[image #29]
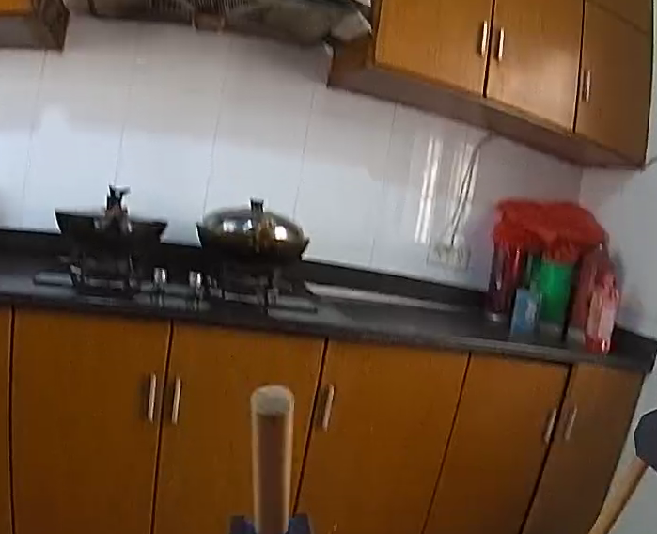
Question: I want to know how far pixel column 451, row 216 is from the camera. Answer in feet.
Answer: 7.2 ft or so.

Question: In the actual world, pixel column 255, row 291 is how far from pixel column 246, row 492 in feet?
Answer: About 1.8 ft.

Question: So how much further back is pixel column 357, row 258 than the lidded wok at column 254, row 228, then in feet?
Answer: Roughly 1.7 ft farther from the camera.

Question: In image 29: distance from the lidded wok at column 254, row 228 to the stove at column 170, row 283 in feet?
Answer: Looks like 0.9 ft.

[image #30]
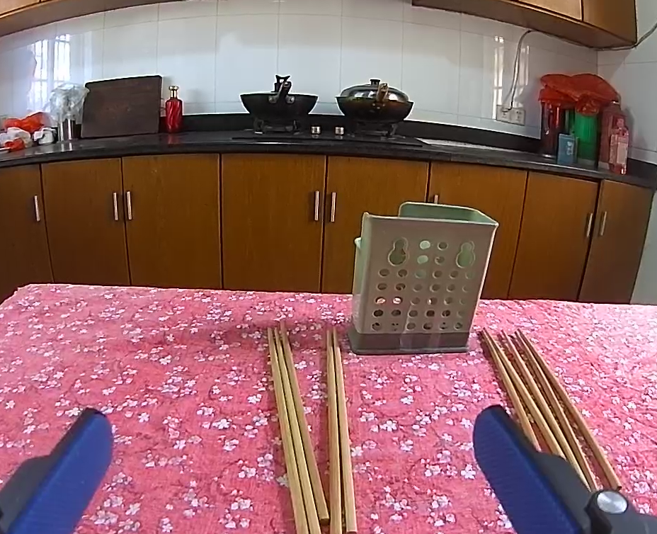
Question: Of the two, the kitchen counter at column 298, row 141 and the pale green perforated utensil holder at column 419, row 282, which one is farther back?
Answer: That would be the kitchen counter.

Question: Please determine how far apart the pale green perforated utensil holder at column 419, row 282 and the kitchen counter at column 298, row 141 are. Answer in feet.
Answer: About 4.2 ft apart.

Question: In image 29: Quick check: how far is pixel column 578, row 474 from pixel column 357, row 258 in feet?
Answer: 3.6 ft or so.

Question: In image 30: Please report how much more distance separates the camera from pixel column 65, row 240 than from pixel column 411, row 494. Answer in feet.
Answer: Roughly 4.3 ft farther from the camera.

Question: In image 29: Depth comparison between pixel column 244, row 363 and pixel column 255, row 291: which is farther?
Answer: pixel column 255, row 291

